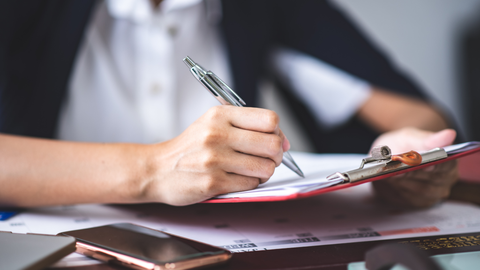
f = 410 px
Q: Which is nearest the camera out of the phone screen and the pen clip seen at column 226, row 88?
A: The phone screen.
Q: How far away does the silver ballpoint pen seen at column 228, row 99 sit from the point where this was shot (inches)?
A: 13.9 inches.
Q: Find the distance between the silver ballpoint pen seen at column 228, row 99 and the pen clip seen at column 226, row 88. Use inches.
A: 0.4 inches.
Q: Where along the depth axis is the metal clipboard clip seen at column 388, row 163, counting from the camera (inches)?
A: 12.6 inches.
Q: Would pixel column 1, row 25 be more than 37 inches from the camera in this shot? Write 1 for yes and 0 for no.
A: 0
Q: Depth to pixel column 181, row 195, please. Use inches.
A: 13.6 inches.
Q: Find the depth of pixel column 16, row 147. Use inches.
A: 15.5 inches.
